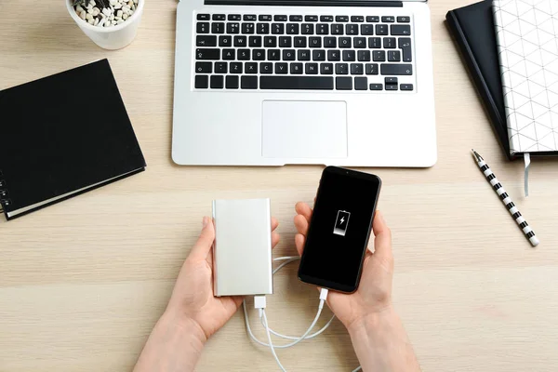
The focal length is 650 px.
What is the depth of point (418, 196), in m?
0.82
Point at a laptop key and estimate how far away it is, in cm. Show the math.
Location: (297, 83)
Edges: (259, 82), (332, 83)
Apparent size = sqrt((332 - 259)^2 + (83 - 82)^2) = 73 px
Actual size: about 9.2 cm
Distance = focal length * actual size / apparent size = 650 * 9.2 / 73 = 81.9 cm
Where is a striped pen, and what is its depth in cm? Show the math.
Location: (506, 199)
Edges: (471, 150), (537, 245)
Apparent size = sqrt((537 - 471)^2 + (245 - 150)^2) = 116 px
Actual size: about 14.3 cm
Distance = focal length * actual size / apparent size = 650 * 14.3 / 116 = 80.1 cm
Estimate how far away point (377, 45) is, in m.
0.84
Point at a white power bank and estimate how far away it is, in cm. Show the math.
Location: (242, 247)
Edges: (242, 200), (243, 295)
Apparent size = sqrt((243 - 242)^2 + (295 - 200)^2) = 95 px
Actual size: about 11.1 cm
Distance = focal length * actual size / apparent size = 650 * 11.1 / 95 = 75.9 cm
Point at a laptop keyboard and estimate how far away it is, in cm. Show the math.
Location: (302, 52)
Edges: (196, 52), (412, 54)
Apparent size = sqrt((412 - 196)^2 + (54 - 52)^2) = 216 px
Actual size: about 27.6 cm
Distance = focal length * actual size / apparent size = 650 * 27.6 / 216 = 83.1 cm
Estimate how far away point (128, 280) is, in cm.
78.4
